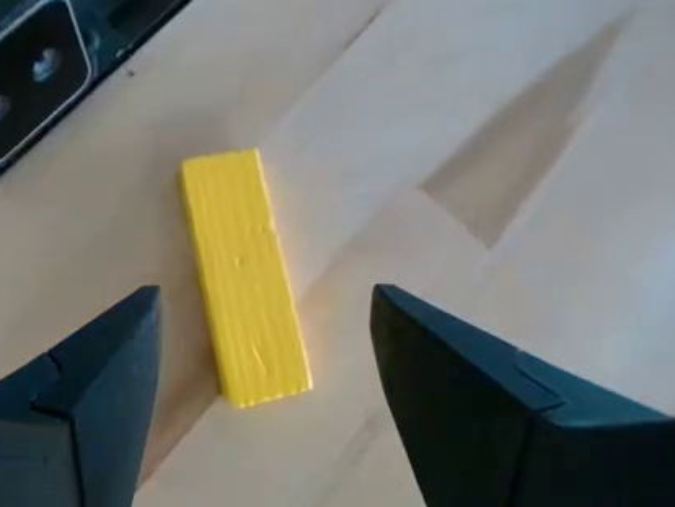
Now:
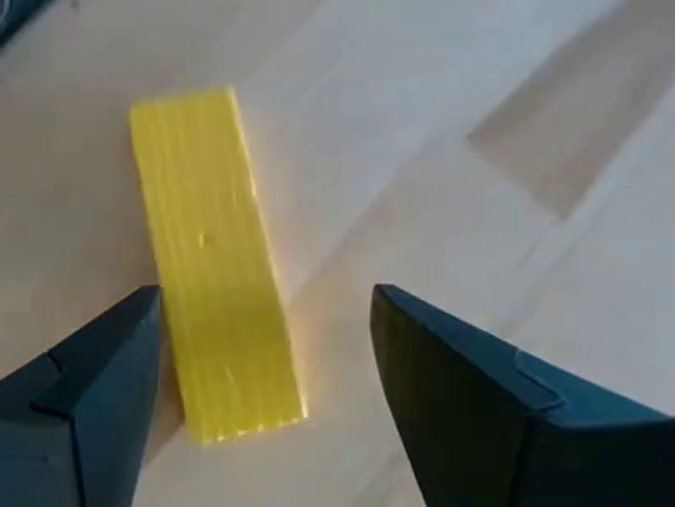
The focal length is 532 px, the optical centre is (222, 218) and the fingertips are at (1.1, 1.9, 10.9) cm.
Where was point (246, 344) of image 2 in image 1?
[268, 334]
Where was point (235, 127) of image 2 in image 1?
[260, 179]
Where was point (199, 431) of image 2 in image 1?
[237, 397]
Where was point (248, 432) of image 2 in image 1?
[271, 399]
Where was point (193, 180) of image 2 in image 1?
[230, 218]
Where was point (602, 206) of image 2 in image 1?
[516, 238]
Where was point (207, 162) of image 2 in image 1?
[241, 205]
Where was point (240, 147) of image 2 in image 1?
[263, 194]
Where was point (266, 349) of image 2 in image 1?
[282, 338]
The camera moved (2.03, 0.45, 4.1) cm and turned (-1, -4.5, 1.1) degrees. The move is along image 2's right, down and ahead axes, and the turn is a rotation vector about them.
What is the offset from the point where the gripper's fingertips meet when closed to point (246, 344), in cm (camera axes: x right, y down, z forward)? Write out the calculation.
In image 1: (268, 334)
Lens distortion: small
Without the rotation = (268, 334) rotated by (1, 4.5, -1.1) degrees = (312, 324)
Disparity in x = 312 - 246 = 66 px
Pixels from centre = 312 - 222 = 90 px
Depth = (focal length × move right - pixels from centre × move ahead) / disparity = (532 × 2.03 - 90 × 4.1) / 66 = (1079.96 - 369) / 66 = 710.96 / 66 = 10.8 cm
Right of the camera = (x - centre x) × depth / focal length = (246 - 222) × 10.8 / 532 = 0.5 cm
Down from the camera = (y - centre y) × depth / focal length = (344 - 218) × 10.8 / 532 = 2.6 cm
Offset = (right, down, depth) - fingertips = (0.5, 2.6, 10.8) - (1.1, 1.9, 10.9) = (-0.6, 0.7, -0.1) cm
Would the fingertips close on that exact spot? yes
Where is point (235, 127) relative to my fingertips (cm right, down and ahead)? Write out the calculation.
In image 1: (260, 179)
Lens distortion: small
Without the rotation = (260, 179) rotated by (1, 4.5, -1.1) degrees = (302, 168)
Disparity in x = 302 - 235 = 67 px
Pixels from centre = 302 - 222 = 80 px
Depth = (focal length × move right - pixels from centre × move ahead) / disparity = (532 × 2.03 - 80 × 4.1) / 67 = (1079.96 - 328) / 67 = 751.96 / 67 = 11.2 cm
Right of the camera = (x - centre x) × depth / focal length = (235 - 222) × 11.2 / 532 = 0.3 cm
Down from the camera = (y - centre y) × depth / focal length = (127 - 218) × 11.2 / 532 = -1.9 cm
Offset = (right, down, depth) - fingertips = (0.3, -1.9, 11.2) - (1.1, 1.9, 10.9) = (-0.8, -3.8, 0.3) cm
Would the fingertips close on that exact spot? no
